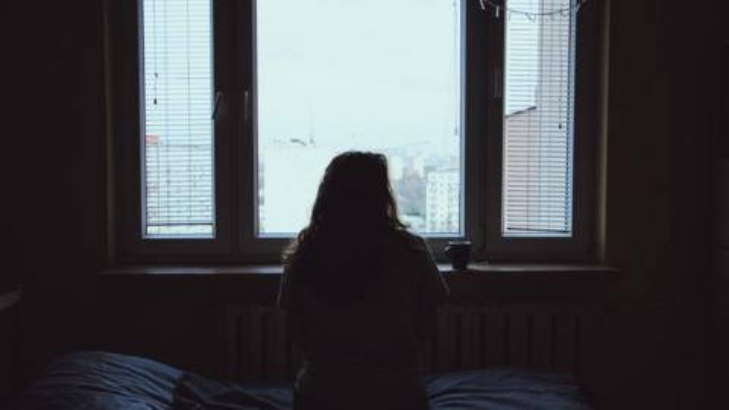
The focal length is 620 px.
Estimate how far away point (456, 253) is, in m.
2.354
